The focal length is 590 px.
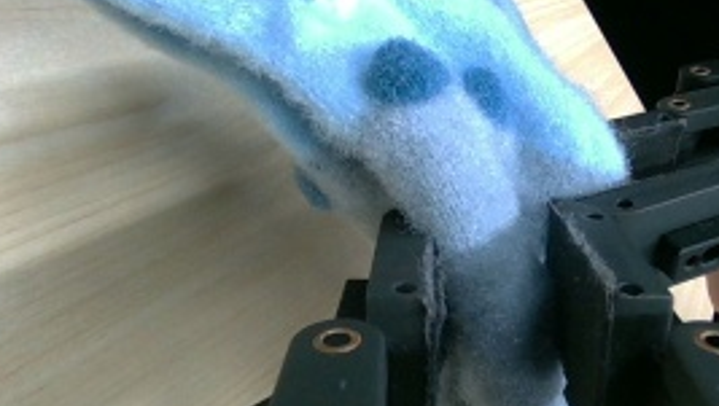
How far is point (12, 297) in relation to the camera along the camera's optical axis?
122 mm

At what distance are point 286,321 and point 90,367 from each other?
0.153 feet

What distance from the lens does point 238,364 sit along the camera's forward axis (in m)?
0.144

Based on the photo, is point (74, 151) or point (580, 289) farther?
point (74, 151)

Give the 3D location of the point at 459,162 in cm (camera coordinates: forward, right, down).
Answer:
(9.1, 1.6, -0.6)

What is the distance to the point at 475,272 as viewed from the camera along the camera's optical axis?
0.090m

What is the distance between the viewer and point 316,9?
0.089 metres

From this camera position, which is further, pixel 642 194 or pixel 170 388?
pixel 170 388

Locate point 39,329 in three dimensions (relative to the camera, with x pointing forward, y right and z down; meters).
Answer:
(0.122, -0.061, 0.025)

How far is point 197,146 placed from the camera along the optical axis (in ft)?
0.523

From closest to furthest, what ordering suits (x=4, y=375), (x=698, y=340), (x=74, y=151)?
(x=698, y=340) < (x=4, y=375) < (x=74, y=151)

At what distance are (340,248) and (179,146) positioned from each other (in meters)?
0.053

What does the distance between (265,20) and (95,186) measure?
72 mm

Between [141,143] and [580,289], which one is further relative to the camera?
[141,143]

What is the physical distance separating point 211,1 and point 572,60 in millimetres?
299

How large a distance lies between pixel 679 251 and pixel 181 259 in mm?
109

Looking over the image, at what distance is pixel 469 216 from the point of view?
3.55 inches

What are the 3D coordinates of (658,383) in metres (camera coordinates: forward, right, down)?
(0.066, 0.036, 0.022)

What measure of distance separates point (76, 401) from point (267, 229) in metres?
0.061

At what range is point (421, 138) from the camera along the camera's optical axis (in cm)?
9.0

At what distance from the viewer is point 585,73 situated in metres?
0.348

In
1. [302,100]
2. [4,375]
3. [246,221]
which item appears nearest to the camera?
[302,100]

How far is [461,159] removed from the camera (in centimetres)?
9.1
